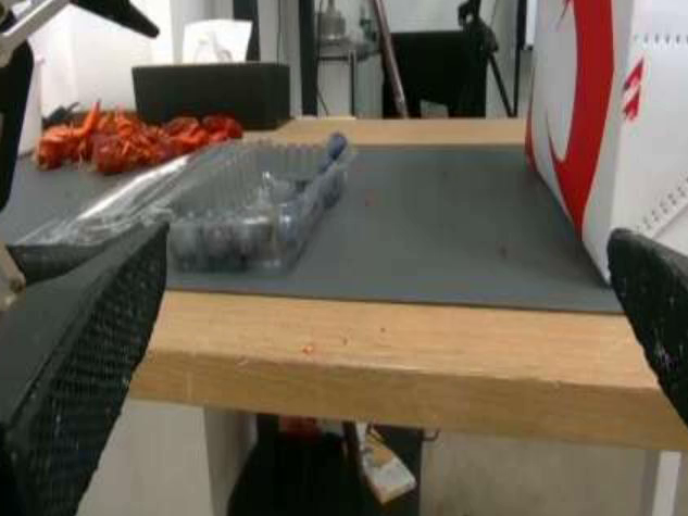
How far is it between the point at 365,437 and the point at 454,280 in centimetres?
112.4

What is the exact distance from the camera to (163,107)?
0.803m

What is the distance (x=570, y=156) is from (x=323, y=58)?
5.298 ft

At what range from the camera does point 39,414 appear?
2.78 inches

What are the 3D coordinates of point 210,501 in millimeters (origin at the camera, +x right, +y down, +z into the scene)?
(-286, 391, 1150)

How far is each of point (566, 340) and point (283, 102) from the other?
0.660 m

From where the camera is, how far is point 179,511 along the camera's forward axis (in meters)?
1.170

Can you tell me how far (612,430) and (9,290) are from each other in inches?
10.67

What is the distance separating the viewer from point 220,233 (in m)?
0.309

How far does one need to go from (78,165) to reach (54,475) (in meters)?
0.596

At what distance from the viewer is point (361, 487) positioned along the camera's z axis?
4.189 feet

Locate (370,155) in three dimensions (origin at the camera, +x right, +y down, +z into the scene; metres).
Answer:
(0.030, -0.089, 0.606)

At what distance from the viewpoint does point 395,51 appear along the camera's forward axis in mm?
2817

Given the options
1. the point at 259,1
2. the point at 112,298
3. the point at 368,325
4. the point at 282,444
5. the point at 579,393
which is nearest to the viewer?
the point at 112,298

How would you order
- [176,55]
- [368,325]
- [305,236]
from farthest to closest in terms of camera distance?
[176,55] → [305,236] → [368,325]

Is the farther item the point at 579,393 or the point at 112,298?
the point at 579,393

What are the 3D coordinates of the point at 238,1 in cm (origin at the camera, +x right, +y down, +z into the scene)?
(-20.3, -37.2, 99.4)

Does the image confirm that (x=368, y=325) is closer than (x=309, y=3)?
Yes

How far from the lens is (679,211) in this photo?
0.852 feet

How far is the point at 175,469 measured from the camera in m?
1.147

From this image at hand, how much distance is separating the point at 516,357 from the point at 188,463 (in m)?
1.037

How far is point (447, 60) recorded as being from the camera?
264.3 centimetres

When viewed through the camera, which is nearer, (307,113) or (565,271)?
(565,271)
